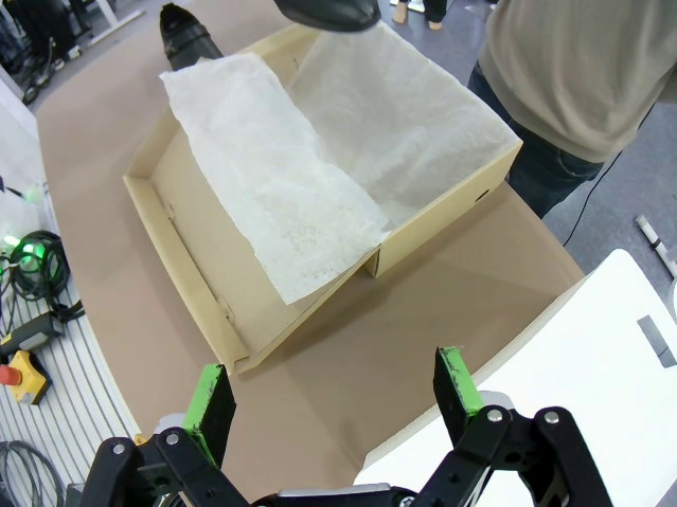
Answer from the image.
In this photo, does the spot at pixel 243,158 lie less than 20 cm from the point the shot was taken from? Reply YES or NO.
NO
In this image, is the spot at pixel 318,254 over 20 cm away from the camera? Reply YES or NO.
YES
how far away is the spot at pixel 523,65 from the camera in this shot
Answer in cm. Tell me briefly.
I'd estimate 51.5 cm.
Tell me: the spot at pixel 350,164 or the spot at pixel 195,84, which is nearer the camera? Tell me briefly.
The spot at pixel 195,84, I think.
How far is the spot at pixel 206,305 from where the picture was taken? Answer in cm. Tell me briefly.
The spot at pixel 206,305 sits about 43.9 cm away.
